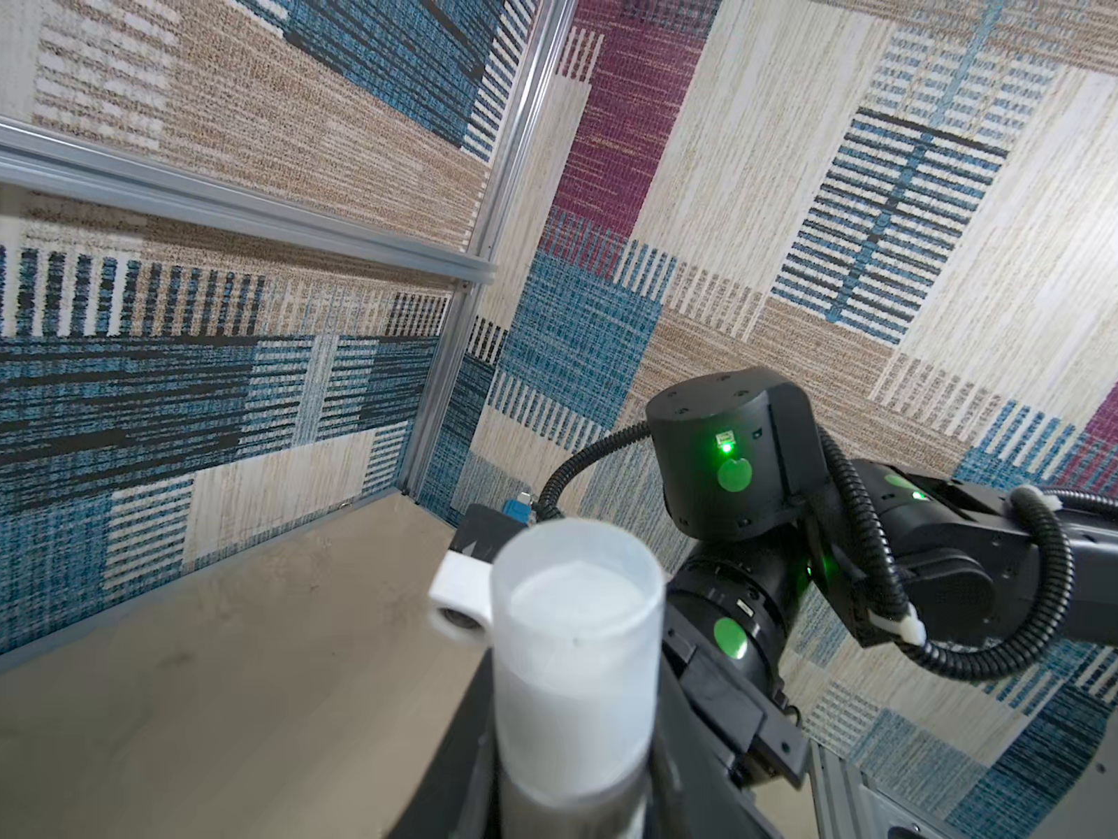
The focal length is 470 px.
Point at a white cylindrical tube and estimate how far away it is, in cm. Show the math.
Location: (579, 581)
Opposite edges: (493, 665), (658, 659)
Apparent size = sqrt((658 - 493)**2 + (665 - 659)**2) = 165 px
Real size ~ 2.3 cm
Depth = focal length * real size / apparent size = 470 * 2.3 / 165 = 6.6 cm
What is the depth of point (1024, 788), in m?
0.59
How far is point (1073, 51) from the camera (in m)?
0.47
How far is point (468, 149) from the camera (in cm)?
63.6
